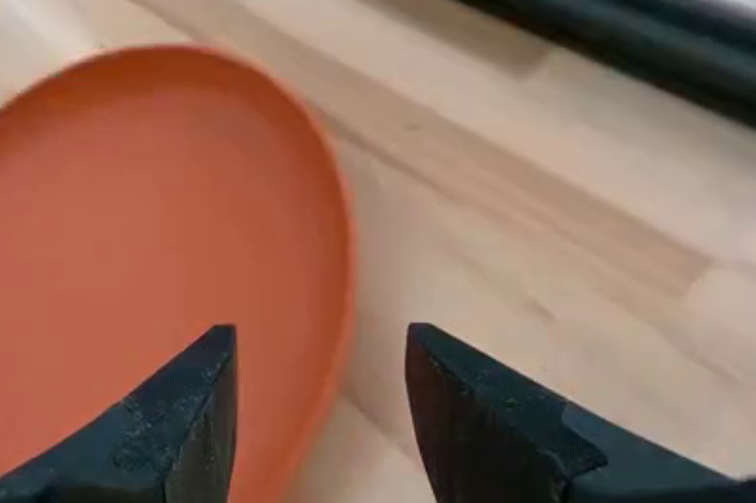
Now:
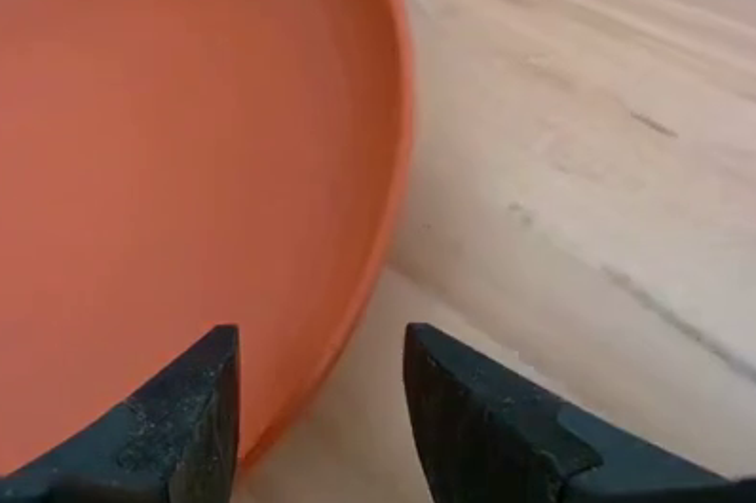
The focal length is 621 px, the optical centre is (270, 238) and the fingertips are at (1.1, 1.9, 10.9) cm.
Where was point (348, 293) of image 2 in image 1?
[312, 401]
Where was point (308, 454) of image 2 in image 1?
out of view
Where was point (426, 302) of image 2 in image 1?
[371, 431]
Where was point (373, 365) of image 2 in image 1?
[331, 475]
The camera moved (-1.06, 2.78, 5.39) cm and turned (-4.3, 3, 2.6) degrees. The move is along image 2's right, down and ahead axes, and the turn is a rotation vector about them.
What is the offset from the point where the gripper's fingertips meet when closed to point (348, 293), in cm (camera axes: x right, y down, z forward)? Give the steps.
In image 1: (312, 401)
Lens distortion: small
With the camera's turn undone = (312, 401) rotated by (4.3, -3, -2.6) degrees = (285, 350)
Shift in x = 285 - 348 = -63 px
Pixels from centre = 285 - 270 = 15 px
Depth = (focal length · move right - pixels from centre · move ahead) / shift = (621 · (-1.06) - 15 · 5.39) / (-63) = (-658.26 - 80.85) / (-63) = -739.11 / (-63) = 11.7 cm
Right of the camera = (x - centre x) · depth / focal length = (348 - 270) · 11.7 / 621 = 1.5 cm
Down from the camera = (y - centre y) · depth / focal length = (293 - 238) · 11.7 / 621 = 1.0 cm
From the fingertips = (right, down, depth) - fingertips = (1.5, 1.0, 11.7) - (1.1, 1.9, 10.9) = (0.4, -0.9, 0.8) cm
Between the fingers? maybe
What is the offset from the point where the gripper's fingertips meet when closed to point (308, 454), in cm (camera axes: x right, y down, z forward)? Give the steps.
In image 1: out of view, so can't triangulate
Estimated depth ≈ 12.7 cm
Right of the camera = (x - centre x) · depth / focal length = (308 - 270) · 12.7 / 621 = 0.8 cm
Down from the camera = (y - centre y) · depth / focal length = (454 - 238) · 12.7 / 621 = 4.4 cm
From the fingertips = (right, down, depth) - fingertips = (0.8, 4.4, 12.7) - (1.1, 1.9, 10.9) = (-0.3, 2.5, 1.8) cm
Between the fingers? no
